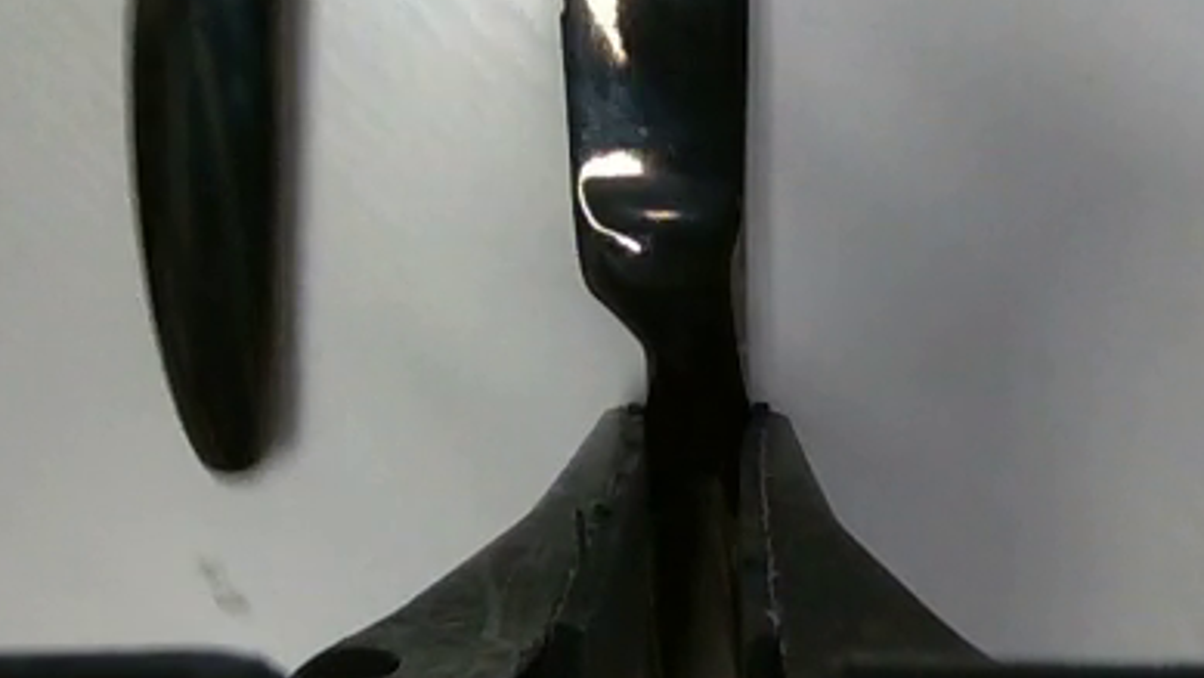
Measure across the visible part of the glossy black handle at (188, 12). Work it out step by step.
Real span ≈ 1.5 cm
Edges: (134, 12), (280, 12)
Apparent span = 280 - 134 = 146 px
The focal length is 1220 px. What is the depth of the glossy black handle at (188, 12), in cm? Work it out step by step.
Depth = focal length * real span / apparent span = 1220 * 1.5 / 146 = 12.5 cm
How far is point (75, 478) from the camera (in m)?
0.16
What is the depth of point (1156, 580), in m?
0.15
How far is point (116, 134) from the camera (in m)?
0.14
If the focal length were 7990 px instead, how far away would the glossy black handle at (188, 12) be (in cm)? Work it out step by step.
Depth = focal length * real span / apparent span = 7990 * 1.5 / 146 = 82.1 cm
